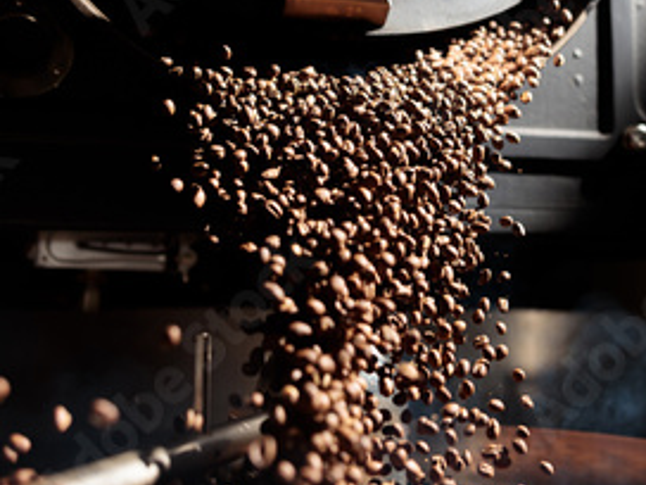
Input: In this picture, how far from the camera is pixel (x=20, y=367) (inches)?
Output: The camera is 43.9 in from pixel (x=20, y=367).
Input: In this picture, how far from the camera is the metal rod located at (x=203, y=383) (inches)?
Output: The camera is 43.3 in from the metal rod located at (x=203, y=383).
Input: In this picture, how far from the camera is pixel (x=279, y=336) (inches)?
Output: The camera is 34.9 in from pixel (x=279, y=336).
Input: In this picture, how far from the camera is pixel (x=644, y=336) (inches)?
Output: The camera is 53.5 in from pixel (x=644, y=336).
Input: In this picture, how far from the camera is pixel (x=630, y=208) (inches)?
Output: The camera is 41.0 in from pixel (x=630, y=208).
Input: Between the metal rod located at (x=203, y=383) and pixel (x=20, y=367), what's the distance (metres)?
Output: Just about 0.129 m.
